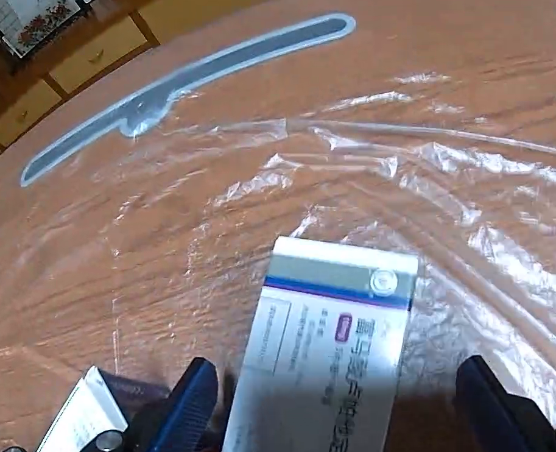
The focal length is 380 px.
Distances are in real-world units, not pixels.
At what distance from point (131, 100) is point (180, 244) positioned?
0.132 meters

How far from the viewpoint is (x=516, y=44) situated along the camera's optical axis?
159 millimetres

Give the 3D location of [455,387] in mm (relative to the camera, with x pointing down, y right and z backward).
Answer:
(52, 57, -104)

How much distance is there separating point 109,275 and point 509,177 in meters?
0.187

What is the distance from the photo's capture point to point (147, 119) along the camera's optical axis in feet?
0.715

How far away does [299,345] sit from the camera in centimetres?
11.1

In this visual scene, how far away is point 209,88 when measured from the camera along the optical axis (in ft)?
0.691

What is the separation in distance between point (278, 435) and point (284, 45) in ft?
0.666

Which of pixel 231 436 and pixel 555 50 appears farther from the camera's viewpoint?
pixel 555 50

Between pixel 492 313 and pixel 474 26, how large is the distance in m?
0.166

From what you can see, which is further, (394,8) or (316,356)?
(394,8)

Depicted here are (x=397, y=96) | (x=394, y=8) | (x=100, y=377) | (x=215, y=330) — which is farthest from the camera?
(x=394, y=8)

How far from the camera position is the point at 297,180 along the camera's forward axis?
0.524ft

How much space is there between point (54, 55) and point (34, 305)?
1589 mm

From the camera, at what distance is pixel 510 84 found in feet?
0.486

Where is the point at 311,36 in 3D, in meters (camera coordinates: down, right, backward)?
(-0.114, 0.016, -0.205)

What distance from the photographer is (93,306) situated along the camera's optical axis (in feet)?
0.557

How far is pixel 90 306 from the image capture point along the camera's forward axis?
17.0 centimetres

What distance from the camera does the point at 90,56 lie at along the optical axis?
130.6cm

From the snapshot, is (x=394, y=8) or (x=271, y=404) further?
(x=394, y=8)

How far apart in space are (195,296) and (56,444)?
83 mm

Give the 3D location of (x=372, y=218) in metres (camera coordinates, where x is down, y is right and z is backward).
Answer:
(-0.003, 0.036, -0.140)

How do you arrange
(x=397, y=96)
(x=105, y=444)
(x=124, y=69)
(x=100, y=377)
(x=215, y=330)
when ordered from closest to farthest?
(x=105, y=444)
(x=100, y=377)
(x=215, y=330)
(x=397, y=96)
(x=124, y=69)
